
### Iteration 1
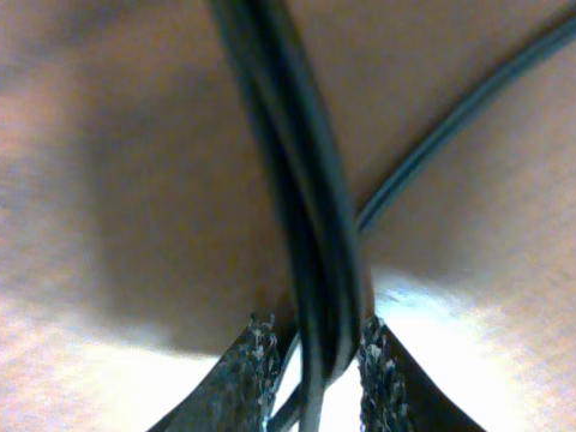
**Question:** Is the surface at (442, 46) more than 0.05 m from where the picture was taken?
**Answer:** yep

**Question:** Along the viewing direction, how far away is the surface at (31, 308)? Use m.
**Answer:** Its depth is about 0.097 m.


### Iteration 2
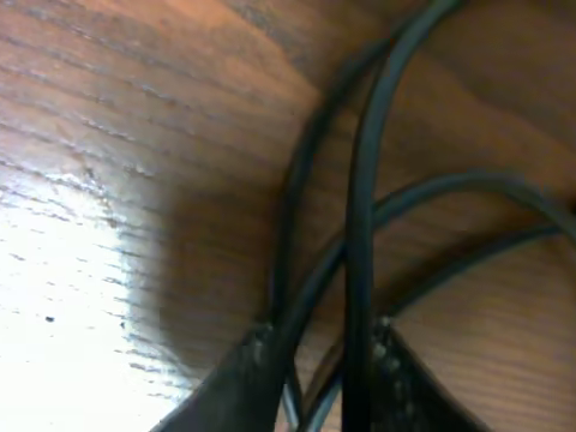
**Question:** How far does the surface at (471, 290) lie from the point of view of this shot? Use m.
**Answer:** Looks like 0.108 m.

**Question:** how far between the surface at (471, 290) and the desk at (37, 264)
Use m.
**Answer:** 0.108 m or so.

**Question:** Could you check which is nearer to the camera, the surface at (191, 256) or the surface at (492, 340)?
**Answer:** The closer one is the surface at (191, 256).


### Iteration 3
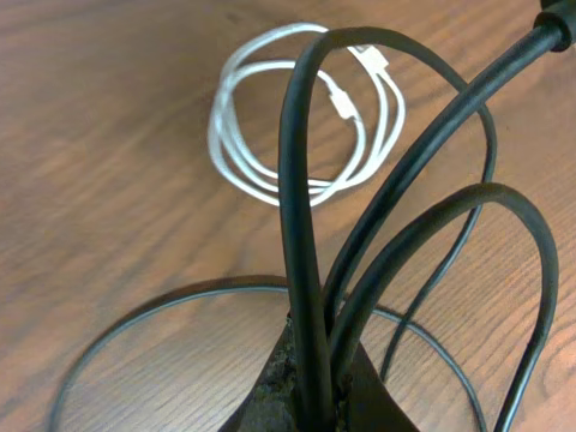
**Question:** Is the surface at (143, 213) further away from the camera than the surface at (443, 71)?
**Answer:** nope


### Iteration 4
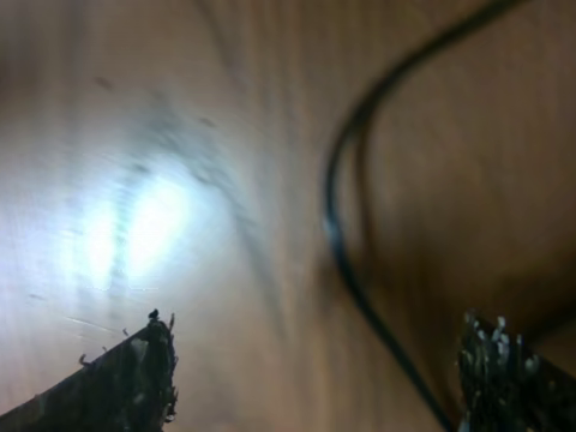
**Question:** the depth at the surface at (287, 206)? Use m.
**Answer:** About 0.143 m.

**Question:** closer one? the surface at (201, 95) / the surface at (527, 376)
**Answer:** That would be the surface at (527, 376).

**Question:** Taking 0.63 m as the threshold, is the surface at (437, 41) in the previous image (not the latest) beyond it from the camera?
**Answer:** nope

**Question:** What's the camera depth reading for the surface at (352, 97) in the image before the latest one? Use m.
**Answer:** The depth is 0.263 m.

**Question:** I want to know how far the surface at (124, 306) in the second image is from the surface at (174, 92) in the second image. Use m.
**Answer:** It's about 0.049 m.

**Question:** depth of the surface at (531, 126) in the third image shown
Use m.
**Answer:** It's roughly 0.284 m from the lens.

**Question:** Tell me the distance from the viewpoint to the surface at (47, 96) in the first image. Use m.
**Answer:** Maybe 0.084 m.

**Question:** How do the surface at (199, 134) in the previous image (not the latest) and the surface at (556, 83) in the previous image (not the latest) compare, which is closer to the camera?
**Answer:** Closer: the surface at (199, 134) in the previous image (not the latest)

